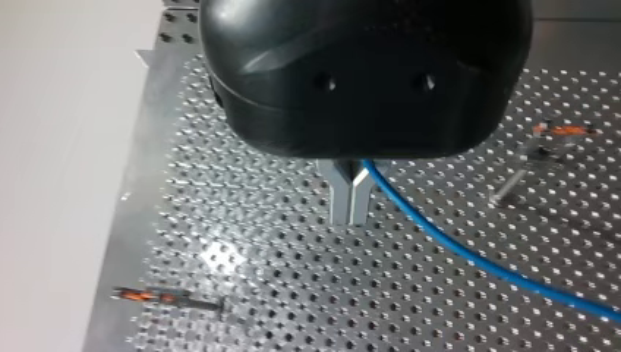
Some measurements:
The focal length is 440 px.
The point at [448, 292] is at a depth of 43.1 cm.
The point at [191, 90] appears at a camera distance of 53.8 cm.
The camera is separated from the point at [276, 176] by 48.6 cm.
